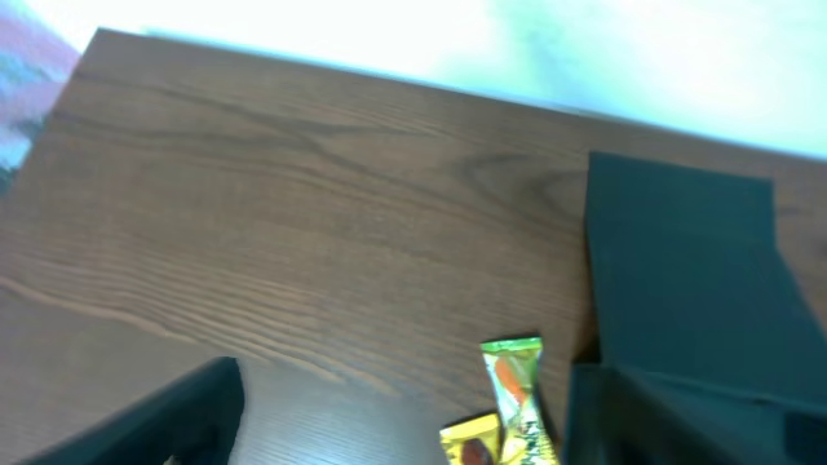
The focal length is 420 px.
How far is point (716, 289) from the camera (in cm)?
39.2
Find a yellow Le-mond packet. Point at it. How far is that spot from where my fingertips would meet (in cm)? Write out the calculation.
Where the fingertips would meet: at (412, 381), depth ≈ 9.5 cm
Yellow Le-mond packet: at (469, 438), depth ≈ 38.6 cm
Forward = object depth - fingertip depth = 38.6 - 9.5 = 29.1 cm
Right of the fingertips ≈ 5.0 cm
Down from the fingertips ≈ 15.6 cm
Straight-line distance = sqrt(forward^2 + right^2 + down^2) = sqrt(29.1^2 + 5.0^2 + 15.6^2) = 33.4 cm
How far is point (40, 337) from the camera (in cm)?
44.3
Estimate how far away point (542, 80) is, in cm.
47.8
